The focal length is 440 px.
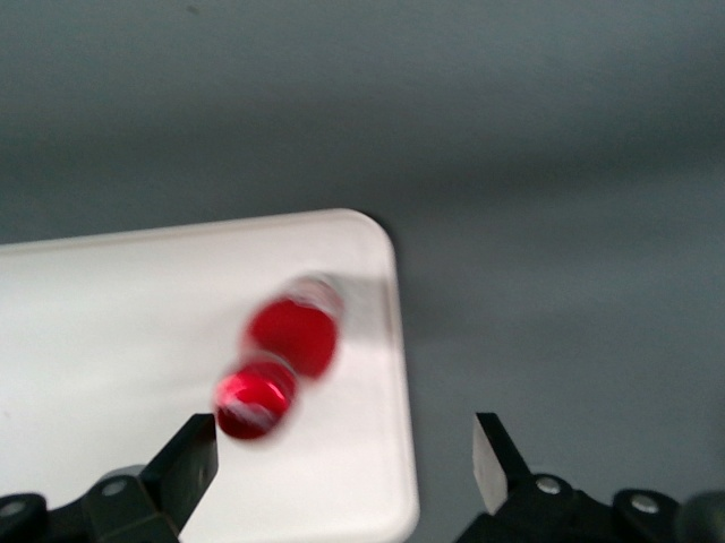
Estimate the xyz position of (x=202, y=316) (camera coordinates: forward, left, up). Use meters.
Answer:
(0.326, 0.124, -0.033)

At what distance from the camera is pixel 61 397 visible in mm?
330

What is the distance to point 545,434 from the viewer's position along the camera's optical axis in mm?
347

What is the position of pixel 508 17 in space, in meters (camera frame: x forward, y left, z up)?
(0.310, -0.101, 0.183)

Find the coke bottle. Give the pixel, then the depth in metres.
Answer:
[278, 363], 0.167 metres

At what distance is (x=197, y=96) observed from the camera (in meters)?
0.309

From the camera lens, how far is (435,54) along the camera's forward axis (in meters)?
0.311

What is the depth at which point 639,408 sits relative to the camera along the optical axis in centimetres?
34.7

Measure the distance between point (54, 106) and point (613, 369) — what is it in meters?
0.461

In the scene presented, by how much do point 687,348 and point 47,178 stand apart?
1.649 ft

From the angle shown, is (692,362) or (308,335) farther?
(692,362)

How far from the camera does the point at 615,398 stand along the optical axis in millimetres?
346

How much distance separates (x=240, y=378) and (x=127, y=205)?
225 mm

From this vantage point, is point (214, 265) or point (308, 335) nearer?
point (308, 335)

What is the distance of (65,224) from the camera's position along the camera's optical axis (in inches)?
12.44

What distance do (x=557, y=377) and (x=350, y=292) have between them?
0.177 meters

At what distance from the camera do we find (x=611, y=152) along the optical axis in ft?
1.061

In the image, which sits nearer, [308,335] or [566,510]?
[566,510]

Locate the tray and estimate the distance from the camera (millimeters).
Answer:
[113, 339], 326 millimeters
